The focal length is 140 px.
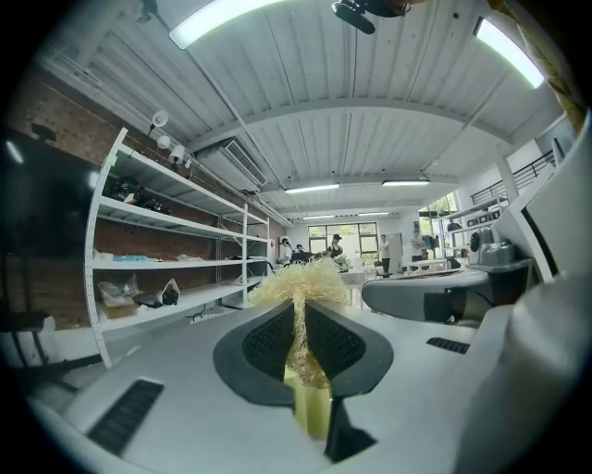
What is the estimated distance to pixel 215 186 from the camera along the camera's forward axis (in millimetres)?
2414

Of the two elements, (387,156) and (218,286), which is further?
(387,156)

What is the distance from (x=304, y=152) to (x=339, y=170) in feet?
3.188

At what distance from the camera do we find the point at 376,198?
14.044 feet

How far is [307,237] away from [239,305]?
149.89 inches

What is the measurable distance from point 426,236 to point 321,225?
4552 mm

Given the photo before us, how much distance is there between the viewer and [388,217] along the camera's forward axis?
5.147 m

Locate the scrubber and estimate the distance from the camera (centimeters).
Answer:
(298, 280), 11.2 centimeters

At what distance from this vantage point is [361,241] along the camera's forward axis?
5227 millimetres

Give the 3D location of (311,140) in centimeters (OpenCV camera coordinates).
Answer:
(23.3, -151.5, 206.3)

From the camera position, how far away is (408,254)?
475.0cm

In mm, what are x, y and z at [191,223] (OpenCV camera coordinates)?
(-1094, -91, 1264)

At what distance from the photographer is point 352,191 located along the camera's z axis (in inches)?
150.93

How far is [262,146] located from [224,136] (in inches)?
27.87

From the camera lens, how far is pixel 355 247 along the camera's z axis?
524.3 cm

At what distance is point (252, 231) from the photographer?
355.7cm

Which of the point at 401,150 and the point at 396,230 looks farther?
the point at 396,230

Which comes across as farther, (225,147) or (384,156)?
(384,156)
